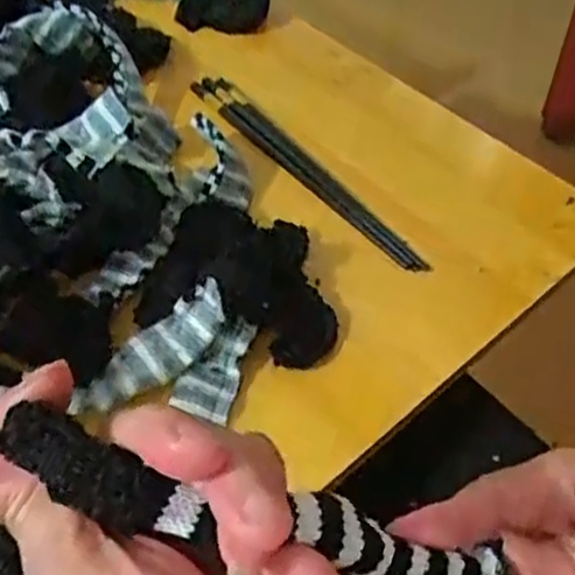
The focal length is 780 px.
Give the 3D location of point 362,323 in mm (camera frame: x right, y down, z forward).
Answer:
(45, 22, 468)

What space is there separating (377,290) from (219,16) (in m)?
0.304

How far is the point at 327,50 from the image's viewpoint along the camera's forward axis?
24.52 inches

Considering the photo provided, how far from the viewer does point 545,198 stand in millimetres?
529

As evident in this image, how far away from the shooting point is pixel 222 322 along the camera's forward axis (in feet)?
1.422

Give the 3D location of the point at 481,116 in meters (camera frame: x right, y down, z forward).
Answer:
(0.362, -0.320, 1.450)

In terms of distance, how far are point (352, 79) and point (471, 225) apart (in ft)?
0.503

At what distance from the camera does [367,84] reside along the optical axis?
574mm

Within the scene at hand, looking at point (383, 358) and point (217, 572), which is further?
point (383, 358)

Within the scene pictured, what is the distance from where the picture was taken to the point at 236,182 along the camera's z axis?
516 millimetres

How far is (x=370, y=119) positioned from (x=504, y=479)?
0.327m

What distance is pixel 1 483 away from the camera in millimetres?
203

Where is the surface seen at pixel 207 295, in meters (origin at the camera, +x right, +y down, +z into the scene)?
(-0.045, 0.005, 0.441)

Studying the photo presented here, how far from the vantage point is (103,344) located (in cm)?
44.2

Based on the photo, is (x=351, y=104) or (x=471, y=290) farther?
(x=351, y=104)

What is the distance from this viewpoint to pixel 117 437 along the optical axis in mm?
198

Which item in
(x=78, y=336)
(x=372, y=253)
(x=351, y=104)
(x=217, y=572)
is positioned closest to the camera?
(x=217, y=572)

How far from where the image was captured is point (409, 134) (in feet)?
1.766

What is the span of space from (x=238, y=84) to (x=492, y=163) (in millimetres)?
211

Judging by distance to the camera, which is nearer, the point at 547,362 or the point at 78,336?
the point at 78,336

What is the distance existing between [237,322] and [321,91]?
0.228 m

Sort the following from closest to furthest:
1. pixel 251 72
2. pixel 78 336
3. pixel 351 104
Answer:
pixel 78 336
pixel 351 104
pixel 251 72

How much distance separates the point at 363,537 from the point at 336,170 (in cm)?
35.5
